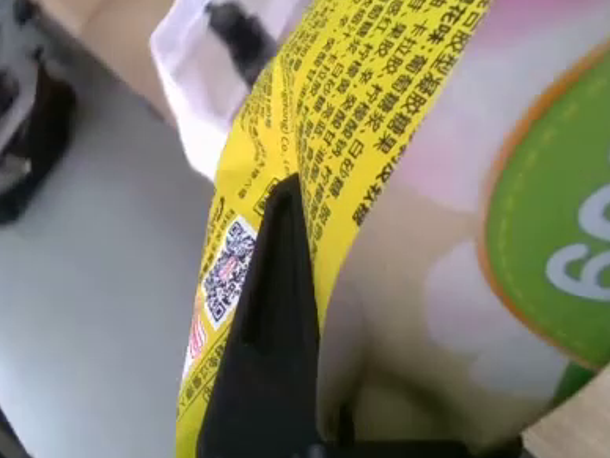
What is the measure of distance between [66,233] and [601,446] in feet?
5.63

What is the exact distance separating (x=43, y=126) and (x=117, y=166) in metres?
0.30

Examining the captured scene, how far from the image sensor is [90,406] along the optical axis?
1.39m

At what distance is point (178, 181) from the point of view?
162.8 centimetres

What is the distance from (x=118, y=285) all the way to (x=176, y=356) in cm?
33.4

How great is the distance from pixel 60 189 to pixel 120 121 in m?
0.33

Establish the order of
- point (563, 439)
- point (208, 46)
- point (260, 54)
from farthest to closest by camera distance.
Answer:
point (208, 46) → point (260, 54) → point (563, 439)

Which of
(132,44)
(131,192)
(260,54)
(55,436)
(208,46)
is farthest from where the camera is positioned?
(131,192)

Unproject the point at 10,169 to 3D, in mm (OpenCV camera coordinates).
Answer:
(-1027, -208, 1717)

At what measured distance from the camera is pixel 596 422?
0.33 metres

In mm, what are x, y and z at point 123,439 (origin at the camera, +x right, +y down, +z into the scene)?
(-476, 553, 1312)

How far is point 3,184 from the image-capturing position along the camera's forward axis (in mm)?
1723

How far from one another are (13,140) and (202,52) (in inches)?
57.62

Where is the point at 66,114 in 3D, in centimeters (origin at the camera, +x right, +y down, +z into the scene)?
(-86.7, -41.7, 180.6)

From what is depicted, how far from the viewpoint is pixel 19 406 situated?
148.8 centimetres

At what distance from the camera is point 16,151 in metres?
1.71

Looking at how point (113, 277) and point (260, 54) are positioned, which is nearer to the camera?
point (260, 54)

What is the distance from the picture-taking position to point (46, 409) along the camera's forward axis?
1446mm

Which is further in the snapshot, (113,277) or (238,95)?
(113,277)

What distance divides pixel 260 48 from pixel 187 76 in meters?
0.13

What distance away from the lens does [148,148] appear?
5.730 feet

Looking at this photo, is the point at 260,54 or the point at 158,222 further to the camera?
the point at 158,222

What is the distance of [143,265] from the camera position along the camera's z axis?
152.8 cm
